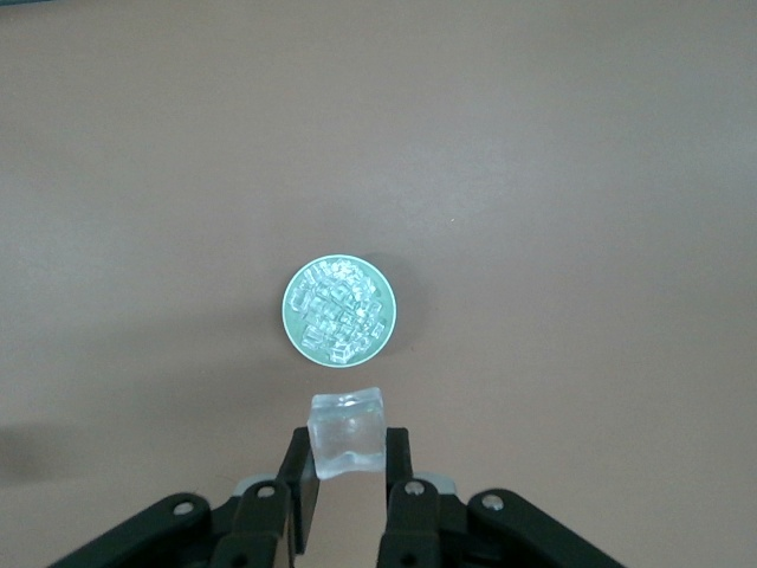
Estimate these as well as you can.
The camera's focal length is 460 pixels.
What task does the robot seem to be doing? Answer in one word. Grasping
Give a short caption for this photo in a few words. Gripper with clear cube near small bowl
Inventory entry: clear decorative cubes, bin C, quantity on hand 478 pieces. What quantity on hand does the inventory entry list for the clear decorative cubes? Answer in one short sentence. The entry lists 478 pieces on hand.
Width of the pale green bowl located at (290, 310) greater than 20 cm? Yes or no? no
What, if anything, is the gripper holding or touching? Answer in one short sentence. The gripper is holding a clear, ice-like cube between its black fingers.
